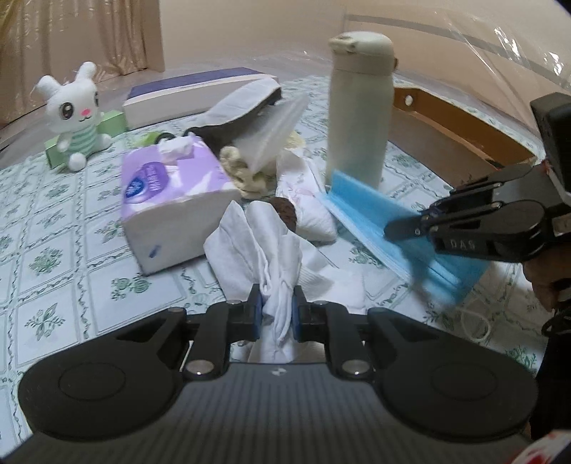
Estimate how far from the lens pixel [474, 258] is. 13.2 cm
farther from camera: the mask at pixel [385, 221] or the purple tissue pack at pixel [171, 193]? The mask
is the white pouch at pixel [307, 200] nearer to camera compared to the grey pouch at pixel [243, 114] Yep
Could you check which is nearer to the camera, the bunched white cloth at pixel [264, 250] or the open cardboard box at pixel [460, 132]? The bunched white cloth
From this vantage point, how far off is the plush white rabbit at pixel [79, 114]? 31.9 cm
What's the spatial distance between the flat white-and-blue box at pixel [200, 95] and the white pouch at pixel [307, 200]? 40.9 cm
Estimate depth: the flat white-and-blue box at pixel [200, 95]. 49.8 cm
